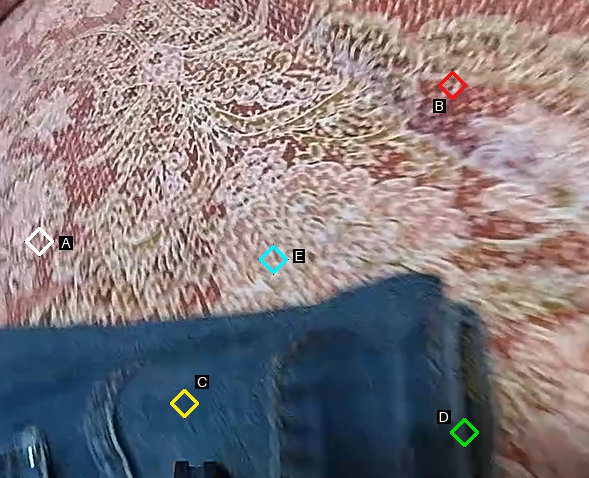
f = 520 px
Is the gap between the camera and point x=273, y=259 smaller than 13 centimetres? Nope
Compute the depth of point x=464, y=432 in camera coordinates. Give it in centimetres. 11.5 centimetres
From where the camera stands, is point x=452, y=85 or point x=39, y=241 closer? Point x=452, y=85
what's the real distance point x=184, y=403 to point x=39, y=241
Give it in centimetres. 15.4 centimetres
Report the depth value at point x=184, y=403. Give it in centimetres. 13.7 centimetres
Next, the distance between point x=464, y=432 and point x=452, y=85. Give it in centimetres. 12.0 centimetres
